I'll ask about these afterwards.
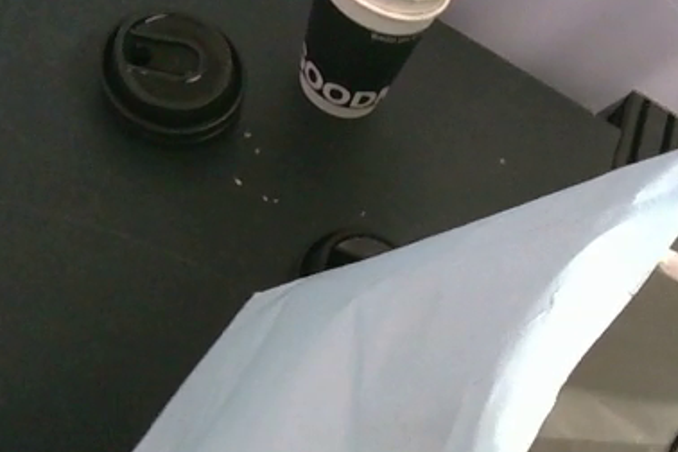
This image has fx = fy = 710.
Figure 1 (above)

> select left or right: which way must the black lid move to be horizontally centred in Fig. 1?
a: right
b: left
a
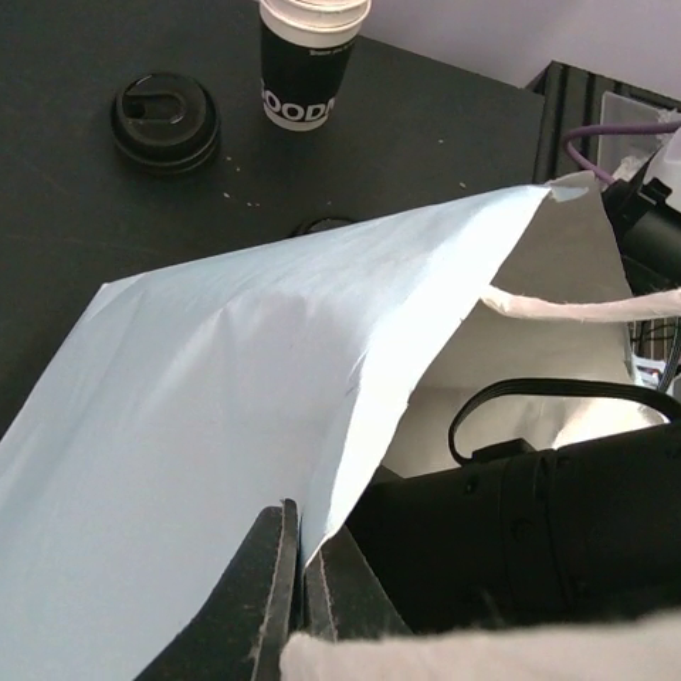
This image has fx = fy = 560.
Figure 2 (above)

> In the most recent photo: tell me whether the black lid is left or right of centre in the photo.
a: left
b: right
a
